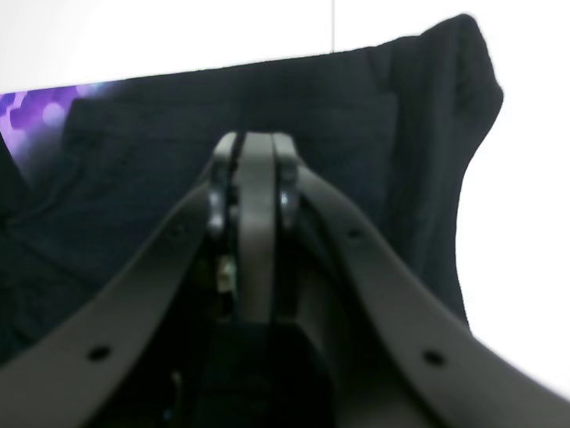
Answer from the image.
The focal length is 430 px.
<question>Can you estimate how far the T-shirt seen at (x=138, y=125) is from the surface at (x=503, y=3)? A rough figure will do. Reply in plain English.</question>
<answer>About 18 cm, straight-line.</answer>
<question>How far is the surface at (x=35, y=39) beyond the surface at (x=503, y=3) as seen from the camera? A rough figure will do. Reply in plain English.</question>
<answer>6 cm more distance.</answer>
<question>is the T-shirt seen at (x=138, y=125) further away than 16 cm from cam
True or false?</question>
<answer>true</answer>
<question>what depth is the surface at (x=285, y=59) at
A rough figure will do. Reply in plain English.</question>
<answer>Somewhere near 21 cm.</answer>
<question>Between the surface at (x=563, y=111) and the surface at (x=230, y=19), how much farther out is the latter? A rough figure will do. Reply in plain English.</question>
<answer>My estimate is 3 cm.</answer>
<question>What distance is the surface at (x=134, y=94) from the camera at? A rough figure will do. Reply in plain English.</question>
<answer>Looks like 23 cm.</answer>
